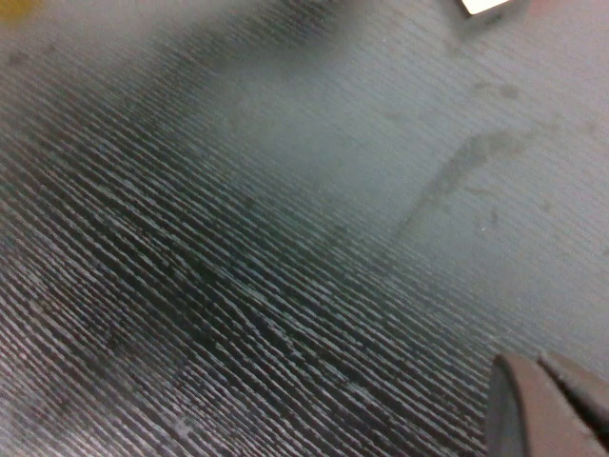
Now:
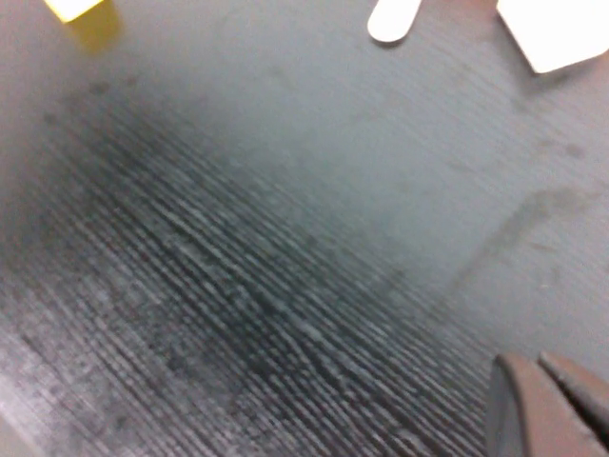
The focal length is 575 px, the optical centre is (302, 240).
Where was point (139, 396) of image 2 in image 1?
[81, 377]
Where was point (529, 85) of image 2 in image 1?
[462, 27]
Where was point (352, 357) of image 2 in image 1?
[297, 317]
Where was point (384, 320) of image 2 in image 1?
[328, 277]
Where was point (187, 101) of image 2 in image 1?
[109, 67]
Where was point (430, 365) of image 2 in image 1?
[375, 317]
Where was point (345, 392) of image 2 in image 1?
[292, 353]
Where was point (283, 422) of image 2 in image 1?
[230, 388]
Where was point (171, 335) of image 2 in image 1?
[111, 312]
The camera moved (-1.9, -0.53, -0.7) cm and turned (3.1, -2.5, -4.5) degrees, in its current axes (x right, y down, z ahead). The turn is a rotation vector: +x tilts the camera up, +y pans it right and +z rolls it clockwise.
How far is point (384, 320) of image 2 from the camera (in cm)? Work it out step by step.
In image 1: (328, 277)
Lens distortion: small
With the camera's turn undone = (328, 277) rotated by (-3.1, 2.5, 4.5) degrees = (349, 311)
Disparity in x = 349 − 384 = -35 px
Pixels from centre = 349 − 302 = 47 px
Depth = (focal length × move right − pixels from centre × move ahead) ÷ disparity = (575 × (-1.9) − 47 × (-0.7)) ÷ (-35) = (-1092.5 − (-32.9)) ÷ (-35) = -1059.6 ÷ (-35) = 30.3 cm
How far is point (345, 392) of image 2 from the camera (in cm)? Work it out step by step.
In image 1: (292, 353)
Lens distortion: small
With the camera's turn undone = (292, 353) rotated by (-3.1, 2.5, 4.5) degrees = (307, 385)
Disparity in x = 307 − 345 = -38 px
Pixels from centre = 307 − 302 = 5 px
Depth = (focal length × move right − pixels from centre × move ahead) ÷ disparity = (575 × (-1.9) − 5 × (-0.7)) ÷ (-38) = (-1092.5 − (-3.5)) ÷ (-38) = -1089 ÷ (-38) = 28.7 cm
